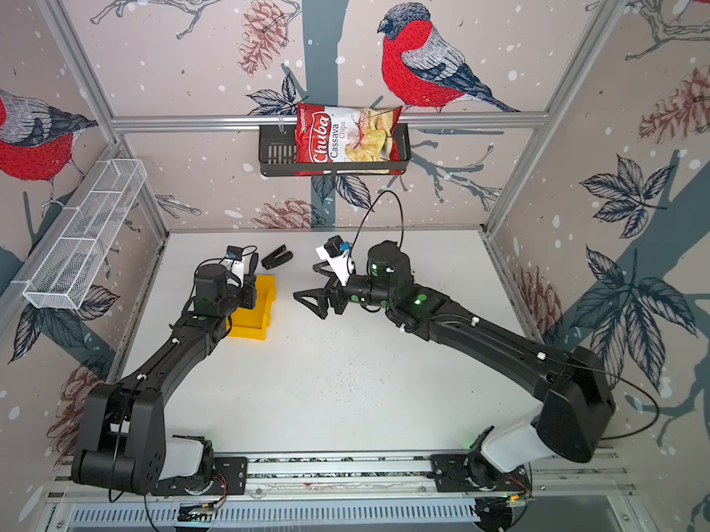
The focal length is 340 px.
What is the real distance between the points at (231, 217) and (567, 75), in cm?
104.3
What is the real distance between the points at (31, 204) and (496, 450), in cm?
101.8
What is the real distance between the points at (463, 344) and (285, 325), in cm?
54.6
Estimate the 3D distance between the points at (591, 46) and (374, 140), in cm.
52.7
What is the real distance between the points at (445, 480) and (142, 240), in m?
1.091
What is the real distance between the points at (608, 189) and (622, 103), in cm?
32.9
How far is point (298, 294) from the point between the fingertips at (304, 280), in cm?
5.7
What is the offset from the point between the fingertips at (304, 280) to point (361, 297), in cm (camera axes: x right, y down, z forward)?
10.9, 2.7, -8.3
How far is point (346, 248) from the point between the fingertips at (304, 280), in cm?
14.8
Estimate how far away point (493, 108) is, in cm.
94.7
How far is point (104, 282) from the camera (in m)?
0.954
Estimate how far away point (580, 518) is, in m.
0.704
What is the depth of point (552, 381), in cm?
43.5
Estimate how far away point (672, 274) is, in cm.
64.1
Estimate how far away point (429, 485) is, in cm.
74.3
